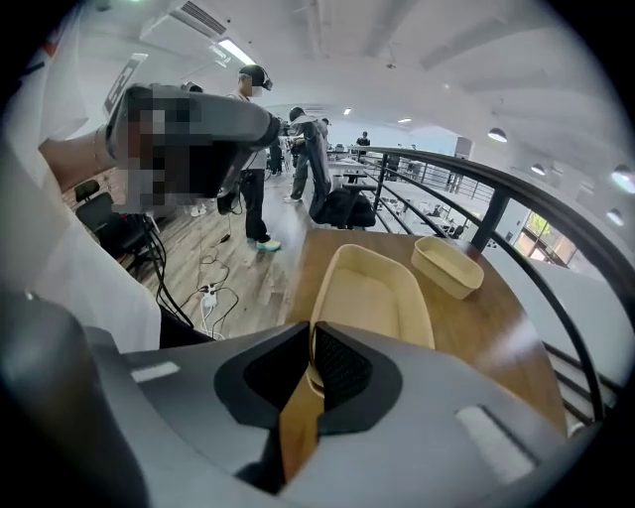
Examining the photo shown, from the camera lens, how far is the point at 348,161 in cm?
215.0

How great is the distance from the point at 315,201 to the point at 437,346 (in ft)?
4.156

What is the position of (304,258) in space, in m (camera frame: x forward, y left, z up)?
(0.340, 0.027, -0.017)

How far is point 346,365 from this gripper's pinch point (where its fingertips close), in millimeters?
44

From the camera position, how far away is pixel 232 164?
112 mm

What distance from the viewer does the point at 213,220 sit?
223.8cm

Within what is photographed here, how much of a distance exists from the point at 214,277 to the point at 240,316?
56.2 centimetres

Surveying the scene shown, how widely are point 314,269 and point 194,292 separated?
1409 millimetres

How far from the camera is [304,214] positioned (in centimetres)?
235.2

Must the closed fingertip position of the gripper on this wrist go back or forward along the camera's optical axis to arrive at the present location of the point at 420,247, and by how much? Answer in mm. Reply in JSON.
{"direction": "forward", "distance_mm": 231}

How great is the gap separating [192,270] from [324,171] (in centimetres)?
164.0

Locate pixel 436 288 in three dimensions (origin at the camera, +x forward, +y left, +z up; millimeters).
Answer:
(262, -254, -79)

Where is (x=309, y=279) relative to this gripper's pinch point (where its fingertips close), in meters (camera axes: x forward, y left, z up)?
(0.182, 0.006, -0.002)

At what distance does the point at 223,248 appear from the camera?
5.393ft

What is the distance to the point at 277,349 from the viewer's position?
7.2 cm

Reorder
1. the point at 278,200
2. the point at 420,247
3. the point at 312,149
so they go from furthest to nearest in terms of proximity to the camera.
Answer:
the point at 278,200 → the point at 312,149 → the point at 420,247

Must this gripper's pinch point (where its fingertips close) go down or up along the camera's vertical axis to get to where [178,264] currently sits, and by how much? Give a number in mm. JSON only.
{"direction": "down", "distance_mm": 106}

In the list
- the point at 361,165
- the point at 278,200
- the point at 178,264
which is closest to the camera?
the point at 178,264

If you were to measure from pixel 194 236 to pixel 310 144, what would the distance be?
2.026 m

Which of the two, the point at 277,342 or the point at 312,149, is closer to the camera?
the point at 277,342

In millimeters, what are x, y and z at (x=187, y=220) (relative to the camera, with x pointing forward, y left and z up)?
(2276, 2419, 569)

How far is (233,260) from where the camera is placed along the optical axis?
147.7 cm

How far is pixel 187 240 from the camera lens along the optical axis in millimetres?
1770

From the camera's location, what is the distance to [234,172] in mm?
125

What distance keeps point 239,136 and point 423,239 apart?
41.6 cm

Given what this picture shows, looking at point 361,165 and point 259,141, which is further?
point 361,165
